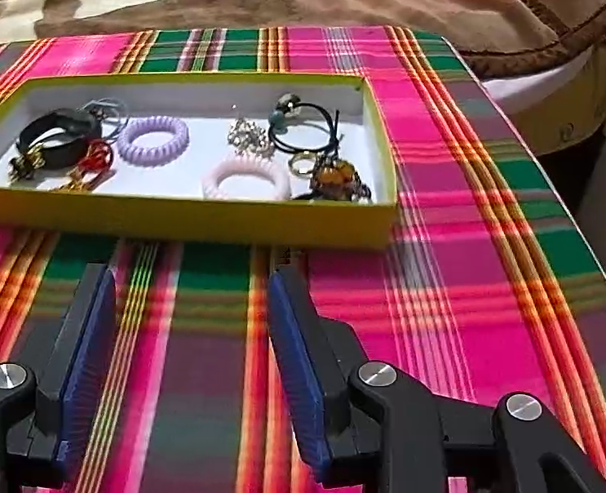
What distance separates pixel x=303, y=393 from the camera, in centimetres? It's 9.0 cm away.
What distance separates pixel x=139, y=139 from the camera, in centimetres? It's 34.4 cm away.
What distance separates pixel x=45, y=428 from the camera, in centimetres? It's 7.0 cm away.
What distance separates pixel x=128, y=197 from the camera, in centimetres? It's 25.0 cm away.
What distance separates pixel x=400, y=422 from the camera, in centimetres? It's 7.8 cm away.
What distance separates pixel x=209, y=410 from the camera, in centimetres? It's 20.4 cm away.
